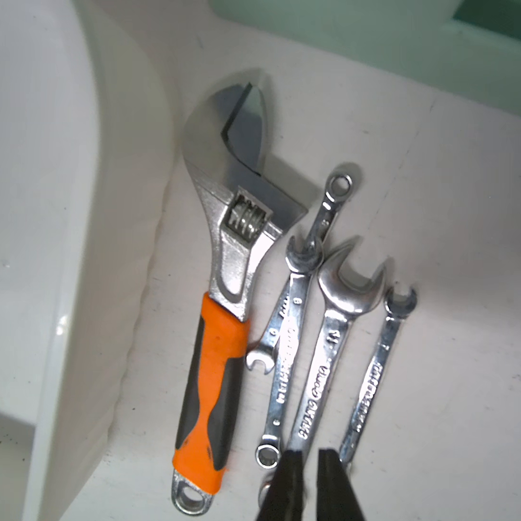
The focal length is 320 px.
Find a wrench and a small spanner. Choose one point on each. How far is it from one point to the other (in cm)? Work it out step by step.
Wrench: pixel (400, 305), depth ≈ 14.6 cm
Small spanner: pixel (305, 261), depth ≈ 14.3 cm
Difference in the image plane ≈ 4.7 cm
Depth difference = 14.6 − 14.3 = 0.3 cm
Total distance = √(difference in the image plane² + depth difference²) = √(4.7² + 0.3²) = 4.7 cm
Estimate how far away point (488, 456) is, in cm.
16.3
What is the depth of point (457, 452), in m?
0.164
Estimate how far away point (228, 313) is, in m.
0.144
